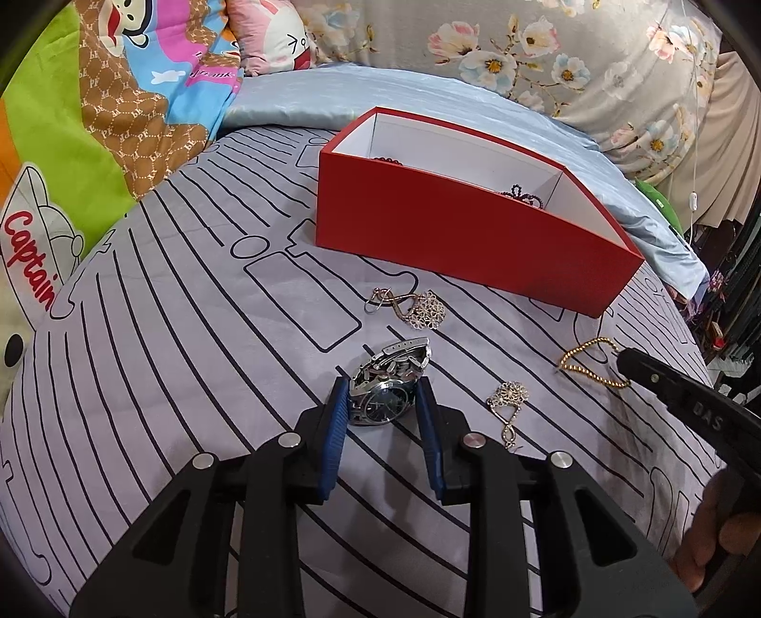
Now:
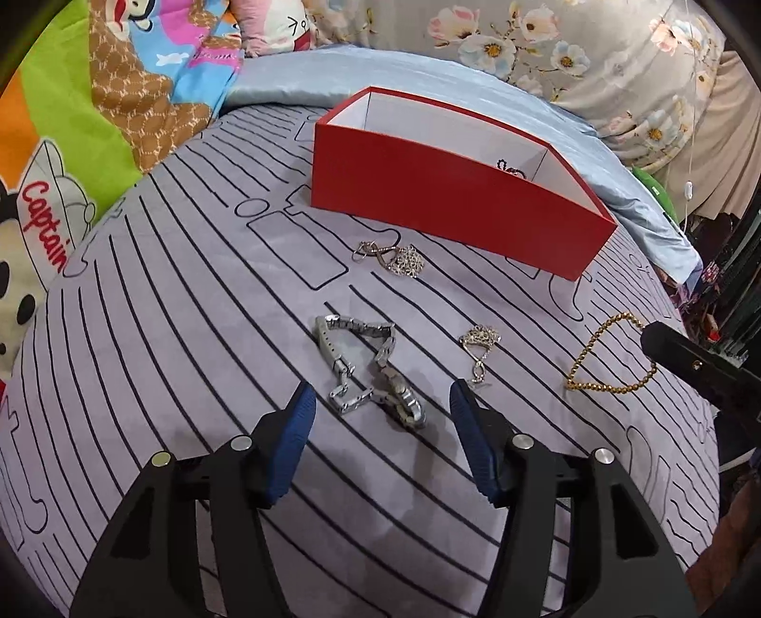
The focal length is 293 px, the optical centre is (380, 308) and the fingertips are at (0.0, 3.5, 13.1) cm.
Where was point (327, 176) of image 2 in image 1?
[334, 212]
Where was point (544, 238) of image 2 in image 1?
[569, 276]
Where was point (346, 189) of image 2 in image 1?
[356, 226]
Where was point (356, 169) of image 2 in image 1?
[366, 205]
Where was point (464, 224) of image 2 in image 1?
[485, 262]
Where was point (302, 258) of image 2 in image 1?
[308, 311]
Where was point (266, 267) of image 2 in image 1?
[267, 323]
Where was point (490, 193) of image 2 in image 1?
[508, 226]
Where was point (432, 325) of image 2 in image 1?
[457, 388]
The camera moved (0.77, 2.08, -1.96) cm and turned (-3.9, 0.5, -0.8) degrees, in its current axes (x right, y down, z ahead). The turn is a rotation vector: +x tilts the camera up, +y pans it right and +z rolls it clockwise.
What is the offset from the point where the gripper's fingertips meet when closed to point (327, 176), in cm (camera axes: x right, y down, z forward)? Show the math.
Match in image 1: (334, 212)
Lens distortion: too large to triangulate
Depth by eye ≈ 18.0 cm
Right of the camera ≈ -3.6 cm
Down from the camera ≈ -8.9 cm
From the fingertips = (right, down, depth) − fingertips = (-3.6, -8.9, 18.0) − (0.0, 3.5, 13.1) = (-3.6, -12.4, 4.9) cm
Between the fingers? no
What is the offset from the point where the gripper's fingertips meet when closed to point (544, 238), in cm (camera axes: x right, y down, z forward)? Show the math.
Match in image 1: (569, 276)
Lens distortion: too large to triangulate
Depth by eye ≈ 18.7 cm
Right of the camera ≈ 12.0 cm
Down from the camera ≈ -5.2 cm
From the fingertips = (right, down, depth) − fingertips = (12.0, -5.2, 18.7) − (0.0, 3.5, 13.1) = (12.0, -8.7, 5.6) cm
Between the fingers? no
